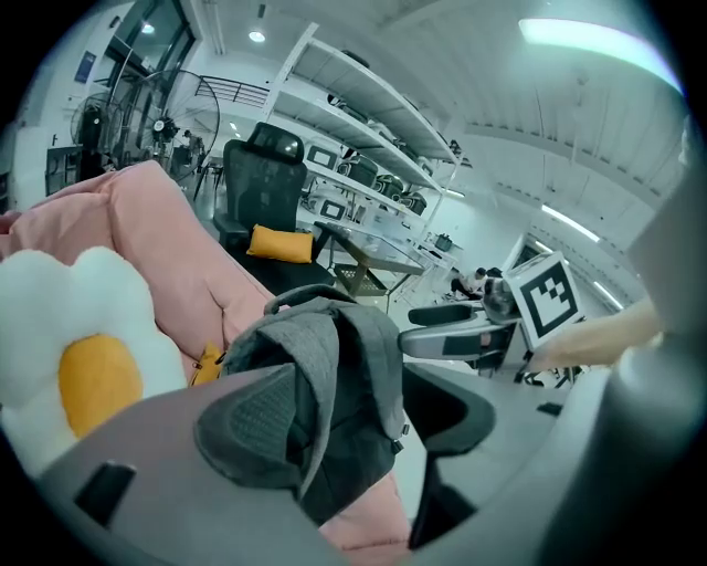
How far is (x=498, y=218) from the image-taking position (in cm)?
374.0

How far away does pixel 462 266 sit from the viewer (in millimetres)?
4700

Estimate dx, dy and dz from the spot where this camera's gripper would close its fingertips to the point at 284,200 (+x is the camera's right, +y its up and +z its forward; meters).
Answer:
(-0.434, 0.561, 0.819)

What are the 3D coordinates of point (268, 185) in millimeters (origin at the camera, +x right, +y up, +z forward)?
(-483, 558, 816)

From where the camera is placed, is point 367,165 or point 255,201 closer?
point 255,201

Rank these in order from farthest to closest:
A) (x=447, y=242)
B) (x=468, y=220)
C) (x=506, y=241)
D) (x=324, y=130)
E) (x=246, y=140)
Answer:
(x=468, y=220) > (x=506, y=241) > (x=447, y=242) > (x=324, y=130) > (x=246, y=140)

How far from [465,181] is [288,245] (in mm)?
5249

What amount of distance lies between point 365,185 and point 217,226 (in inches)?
52.09

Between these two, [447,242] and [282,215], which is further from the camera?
[447,242]

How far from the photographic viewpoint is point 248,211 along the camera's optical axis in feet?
2.57

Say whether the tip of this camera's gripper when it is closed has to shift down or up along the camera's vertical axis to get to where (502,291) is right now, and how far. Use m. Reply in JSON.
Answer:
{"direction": "up", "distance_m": 0.043}

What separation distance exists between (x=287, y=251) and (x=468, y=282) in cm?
320.9

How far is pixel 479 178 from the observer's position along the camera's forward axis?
10.024 ft

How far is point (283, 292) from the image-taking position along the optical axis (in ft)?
2.33

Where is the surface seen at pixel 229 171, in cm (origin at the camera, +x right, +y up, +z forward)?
(-60.5, 54.1, 61.3)

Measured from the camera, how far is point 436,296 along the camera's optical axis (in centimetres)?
298.4

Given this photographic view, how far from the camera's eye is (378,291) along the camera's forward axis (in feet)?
4.53

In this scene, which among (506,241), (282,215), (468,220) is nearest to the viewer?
(282,215)

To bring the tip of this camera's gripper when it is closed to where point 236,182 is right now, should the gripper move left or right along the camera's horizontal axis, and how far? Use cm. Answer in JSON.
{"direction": "left", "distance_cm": 59.6}

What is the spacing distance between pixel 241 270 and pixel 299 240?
26.88 inches

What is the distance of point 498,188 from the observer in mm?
3042

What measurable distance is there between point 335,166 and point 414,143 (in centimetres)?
117.7

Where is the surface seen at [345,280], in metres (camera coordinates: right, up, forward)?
(-0.065, 0.019, 1.299)

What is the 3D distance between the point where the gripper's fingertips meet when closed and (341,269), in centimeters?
136.3

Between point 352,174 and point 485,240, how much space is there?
480.6 centimetres

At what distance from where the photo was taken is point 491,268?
13.344 ft

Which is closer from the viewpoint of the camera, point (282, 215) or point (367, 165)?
point (282, 215)
